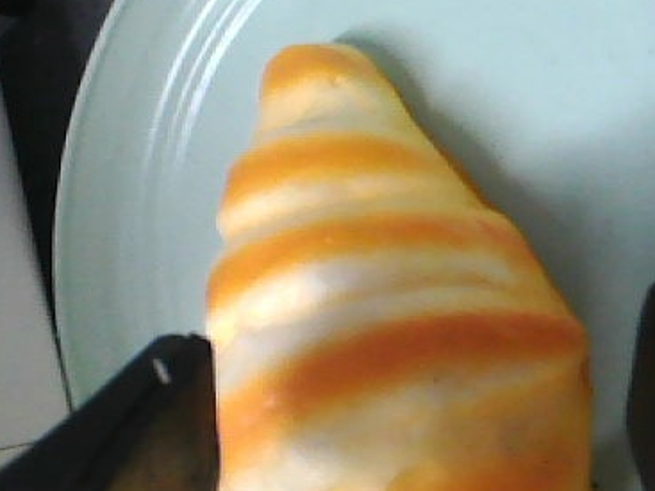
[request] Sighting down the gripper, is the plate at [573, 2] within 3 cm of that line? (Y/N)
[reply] N
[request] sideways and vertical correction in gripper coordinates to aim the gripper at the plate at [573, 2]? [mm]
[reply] 34 mm right, 35 mm up
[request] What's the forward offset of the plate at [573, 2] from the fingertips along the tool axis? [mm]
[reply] Approx. 89 mm
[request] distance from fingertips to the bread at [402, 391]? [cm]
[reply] Approx. 2.1 cm
